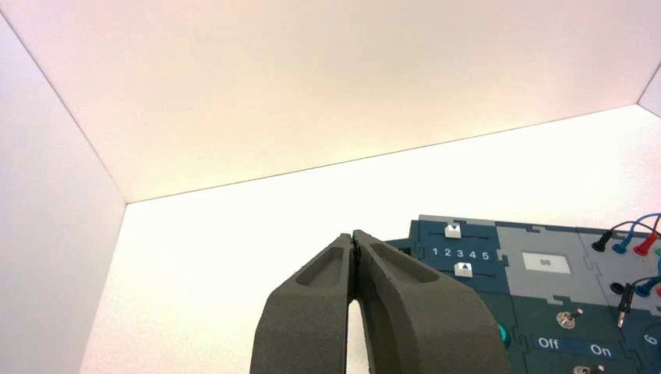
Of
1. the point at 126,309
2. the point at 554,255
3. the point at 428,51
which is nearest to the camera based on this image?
the point at 554,255

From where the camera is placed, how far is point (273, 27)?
1.651ft

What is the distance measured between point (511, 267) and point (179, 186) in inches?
22.49

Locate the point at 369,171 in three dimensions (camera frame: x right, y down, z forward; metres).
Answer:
(0.077, -0.034, 0.663)

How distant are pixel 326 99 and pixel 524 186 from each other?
38.7 cm

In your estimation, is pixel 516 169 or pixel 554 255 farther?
pixel 516 169

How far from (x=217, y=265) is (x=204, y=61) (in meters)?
0.32

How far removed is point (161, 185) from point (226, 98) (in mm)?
222

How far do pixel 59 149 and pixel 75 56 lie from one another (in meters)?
0.14

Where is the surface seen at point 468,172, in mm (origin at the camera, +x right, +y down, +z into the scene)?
(262, -30, 638)

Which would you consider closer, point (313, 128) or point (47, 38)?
point (47, 38)

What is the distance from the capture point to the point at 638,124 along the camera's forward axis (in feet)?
2.31

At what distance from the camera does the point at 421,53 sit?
57.6 cm

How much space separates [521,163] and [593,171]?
121mm

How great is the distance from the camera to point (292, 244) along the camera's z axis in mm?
550

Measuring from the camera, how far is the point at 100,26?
1.506ft

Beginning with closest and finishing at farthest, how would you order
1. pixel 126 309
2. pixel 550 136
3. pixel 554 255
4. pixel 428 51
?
pixel 554 255, pixel 126 309, pixel 428 51, pixel 550 136

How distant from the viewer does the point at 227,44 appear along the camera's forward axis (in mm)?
506

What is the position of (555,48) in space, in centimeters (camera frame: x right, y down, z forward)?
(41.9, -26.0, 62.1)

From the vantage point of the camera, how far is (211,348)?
438mm

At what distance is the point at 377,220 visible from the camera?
571mm

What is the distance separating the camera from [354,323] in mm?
435

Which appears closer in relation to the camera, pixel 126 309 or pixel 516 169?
pixel 126 309
